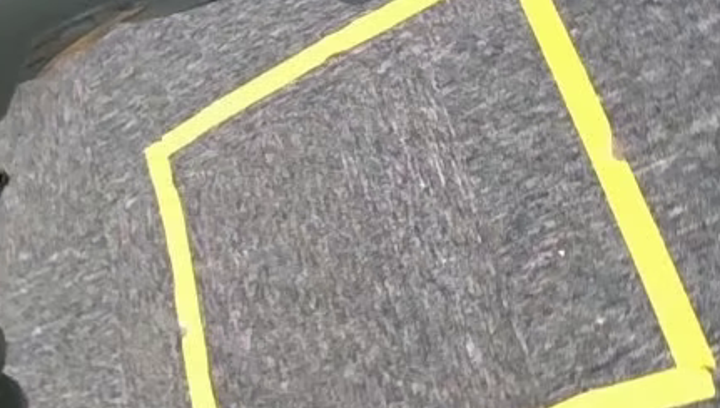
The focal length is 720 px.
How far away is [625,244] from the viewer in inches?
15.71

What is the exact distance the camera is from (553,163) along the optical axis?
0.431 m

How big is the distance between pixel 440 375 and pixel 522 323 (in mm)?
59

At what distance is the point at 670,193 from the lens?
394mm

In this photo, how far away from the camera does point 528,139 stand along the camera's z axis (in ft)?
1.452

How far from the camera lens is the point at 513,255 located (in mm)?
427

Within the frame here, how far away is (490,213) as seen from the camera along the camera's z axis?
1.444 feet

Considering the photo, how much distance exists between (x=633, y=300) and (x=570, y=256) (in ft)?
0.146

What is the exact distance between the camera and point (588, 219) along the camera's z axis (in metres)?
0.412

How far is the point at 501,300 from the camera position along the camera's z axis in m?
0.422

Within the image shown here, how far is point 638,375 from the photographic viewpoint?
378 mm

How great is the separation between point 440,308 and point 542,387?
78 millimetres

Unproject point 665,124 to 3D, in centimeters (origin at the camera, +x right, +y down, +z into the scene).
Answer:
(17.9, -4.7, 40.6)

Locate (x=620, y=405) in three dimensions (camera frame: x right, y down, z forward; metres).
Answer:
(0.145, 0.112, 0.380)

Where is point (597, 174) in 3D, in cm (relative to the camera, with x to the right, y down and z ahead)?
(14.2, -1.7, 41.8)
